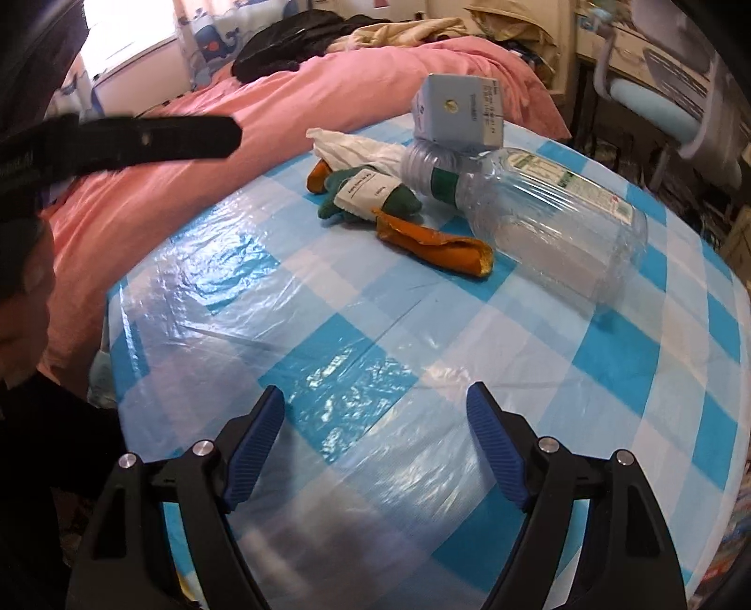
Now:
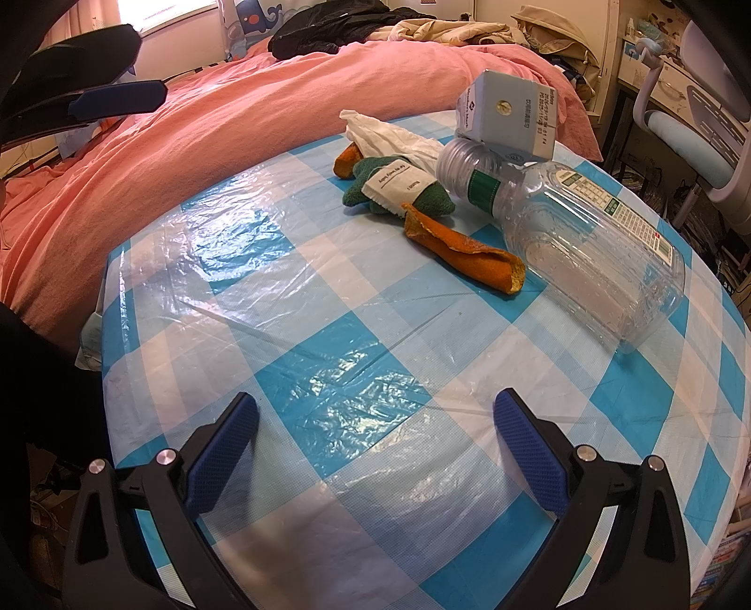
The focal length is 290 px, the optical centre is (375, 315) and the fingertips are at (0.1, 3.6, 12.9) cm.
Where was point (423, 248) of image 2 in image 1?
[396, 247]
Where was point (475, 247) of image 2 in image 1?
[442, 239]
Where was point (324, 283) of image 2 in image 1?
[310, 291]
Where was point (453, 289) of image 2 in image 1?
[427, 280]
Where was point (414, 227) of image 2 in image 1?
[385, 229]
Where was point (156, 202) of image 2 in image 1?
[146, 239]
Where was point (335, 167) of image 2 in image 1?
[308, 184]
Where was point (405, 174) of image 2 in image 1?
[371, 181]
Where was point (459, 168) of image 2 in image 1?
[420, 168]
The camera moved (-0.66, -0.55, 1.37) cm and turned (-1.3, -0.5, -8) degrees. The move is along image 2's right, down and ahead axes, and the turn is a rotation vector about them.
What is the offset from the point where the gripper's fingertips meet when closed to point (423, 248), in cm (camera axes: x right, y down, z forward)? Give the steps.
Same point in image 1: (396, 247)
Lens distortion: small
Without the rotation = (396, 247) rotated by (1.3, 0.5, 8) degrees = (408, 244)
Disparity in x = 408 − 423 = -15 px
Pixels from centre = 408 − 375 = 33 px
Depth = (focal length × move right − pixels from centre × move ahead) / disparity = (290 × (-0.66) − 33 × 1.37) / (-15) = (-191.4 − 45.21) / (-15) = -236.61 / (-15) = 15.8 cm
Right of the camera = (x − centre x) × depth / focal length = (423 − 375) × 15.8 / 290 = 2.6 cm
Down from the camera = (y − centre y) × depth / focal length = (248 − 315) × 15.8 / 290 = -3.7 cm
From the fingertips = (right, down, depth) − fingertips = (2.6, -3.7, 15.8) − (0.1, 3.6, 12.9) = (2.5, -7.3, 2.9) cm
If I closed now, would that point be between the fingertips? no
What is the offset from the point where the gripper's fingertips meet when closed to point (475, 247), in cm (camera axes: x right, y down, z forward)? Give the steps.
Same point in image 1: (442, 239)
Lens distortion: too large to triangulate
Depth ≈ 13.7 cm
Right of the camera ≈ 5.1 cm
Down from the camera ≈ -3.4 cm
From the fingertips = (right, down, depth) − fingertips = (5.1, -3.4, 13.7) − (0.1, 3.6, 12.9) = (5.0, -7.0, 0.8) cm
If I closed now, would that point be between the fingertips? no
